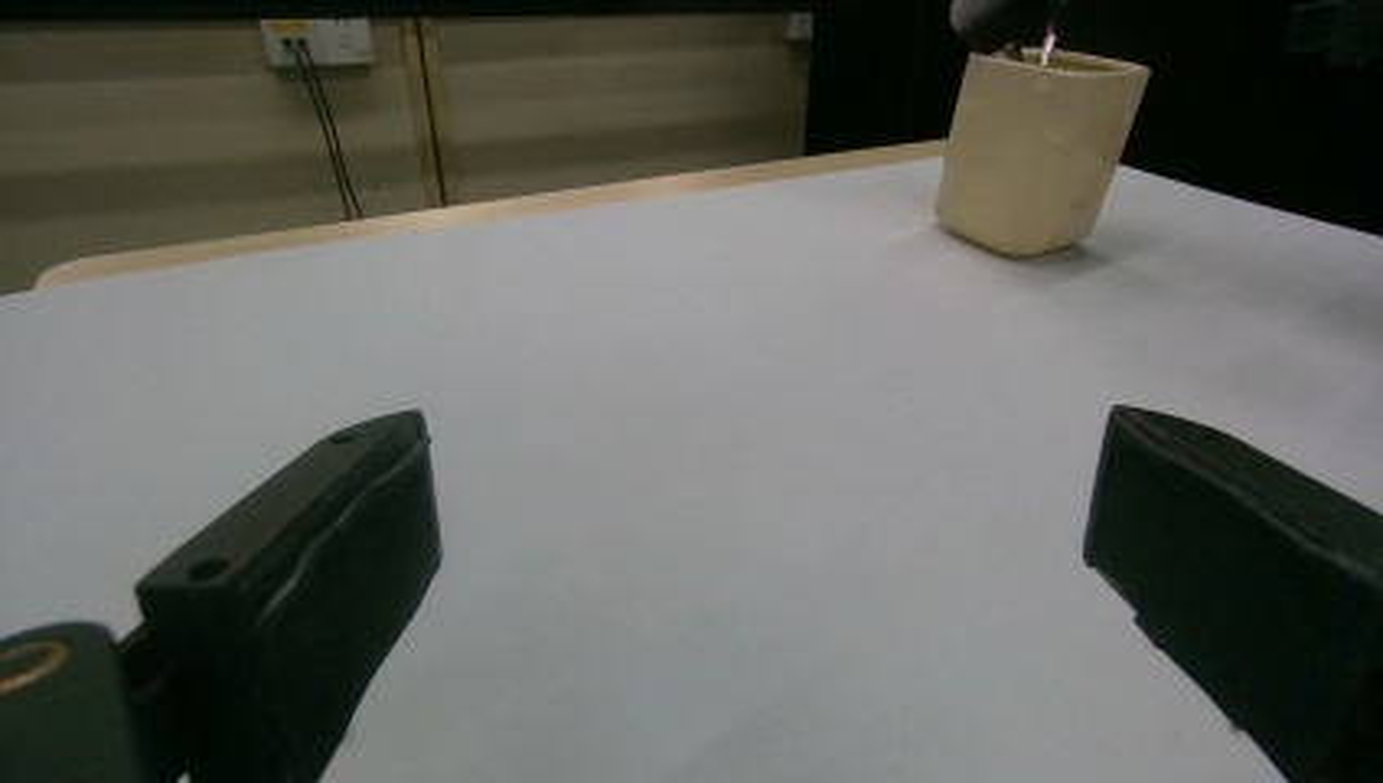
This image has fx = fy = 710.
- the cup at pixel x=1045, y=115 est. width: 9.9cm.
